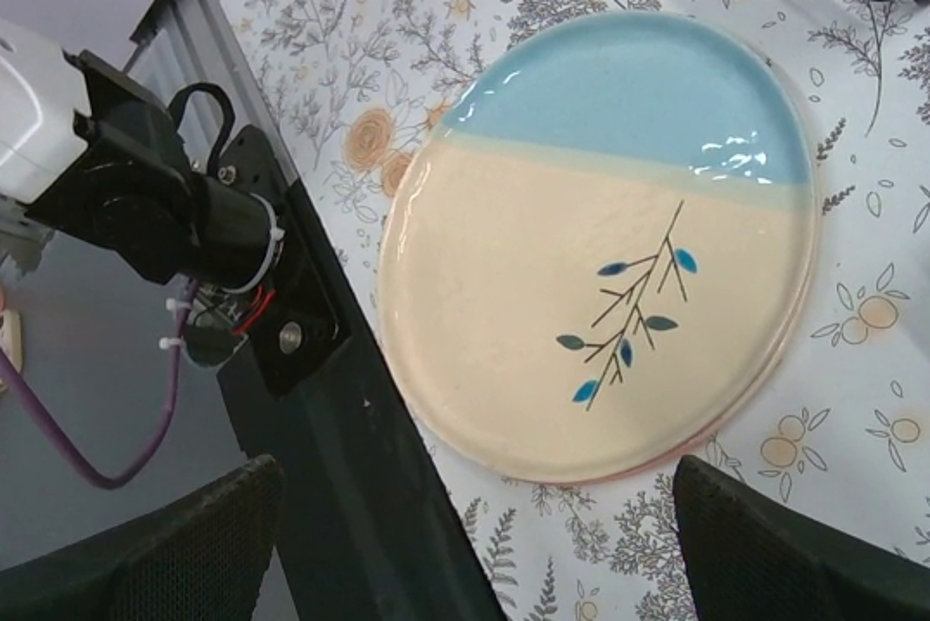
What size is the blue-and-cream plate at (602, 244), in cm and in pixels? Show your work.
True size ≈ 20.2 cm
Opposite edges: (448, 444), (757, 57)
Size in pixels = √((757 − 448)² + (444 − 57)²) = 495 px
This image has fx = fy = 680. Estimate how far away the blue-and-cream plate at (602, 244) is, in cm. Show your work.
Depth = focal length × true size ÷ size in pixels = 680 × 20.2 ÷ 495 = 27.7 cm
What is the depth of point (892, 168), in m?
0.246
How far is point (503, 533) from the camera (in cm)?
31.5
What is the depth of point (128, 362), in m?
0.531
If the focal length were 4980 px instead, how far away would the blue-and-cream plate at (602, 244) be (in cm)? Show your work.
Depth = focal length × true size ÷ size in pixels = 4980 × 20.2 ÷ 495 = 203.2 cm
